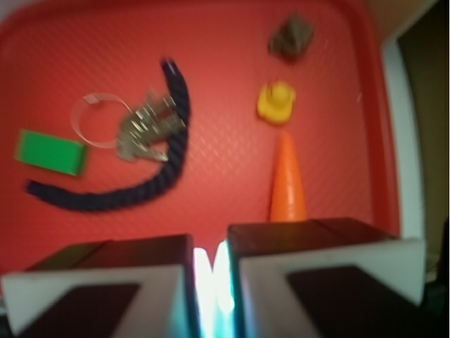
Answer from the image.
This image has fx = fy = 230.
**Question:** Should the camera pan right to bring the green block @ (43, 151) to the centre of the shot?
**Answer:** no

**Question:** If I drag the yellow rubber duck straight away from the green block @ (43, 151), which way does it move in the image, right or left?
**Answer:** right

